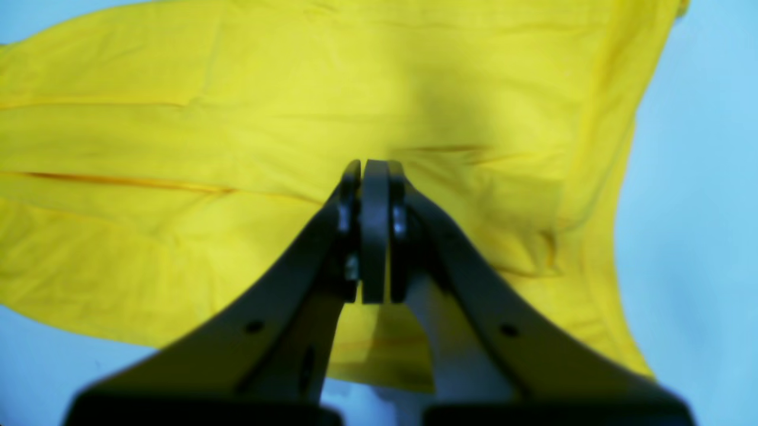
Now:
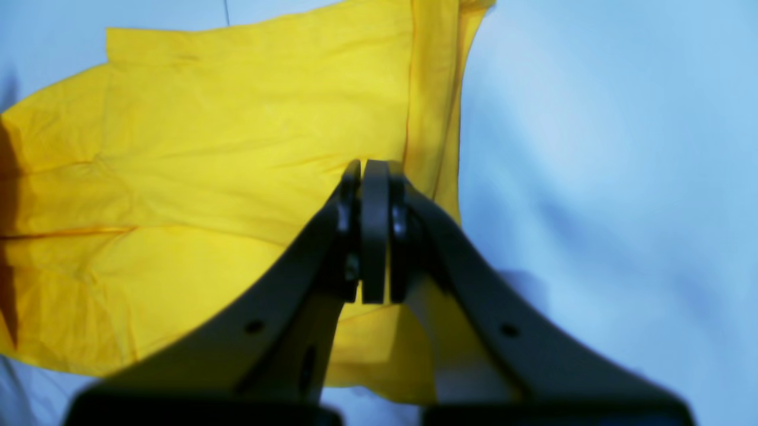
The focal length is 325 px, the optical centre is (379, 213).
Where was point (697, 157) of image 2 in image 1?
[739, 191]
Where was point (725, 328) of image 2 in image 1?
[735, 360]
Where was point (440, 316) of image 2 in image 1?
on the gripper
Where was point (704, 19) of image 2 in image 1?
out of view
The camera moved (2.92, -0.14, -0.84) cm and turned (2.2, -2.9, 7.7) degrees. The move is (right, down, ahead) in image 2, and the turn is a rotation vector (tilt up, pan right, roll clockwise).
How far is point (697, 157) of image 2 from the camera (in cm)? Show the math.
Match in image 1: (739, 191)
Lens distortion: small
Corrected for the turn = (739, 191) rotated by (-2.2, 2.9, -7.7) degrees = (770, 151)
Disparity in x = 770 − 697 = 73 px
Pixels from centre = 770 − 379 = 391 px
Depth = (focal length × move right − pixels from centre × move ahead) / disparity = (325 × 2.92 − 391 × (-0.84)) / 73 = (949 − (-328.44)) / 73 = 1277.44 / 73 = 17.5 cm
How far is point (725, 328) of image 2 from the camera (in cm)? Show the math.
Match in image 1: (735, 360)
Lens distortion: too large to triangulate
Estimated depth ≈ 16.8 cm
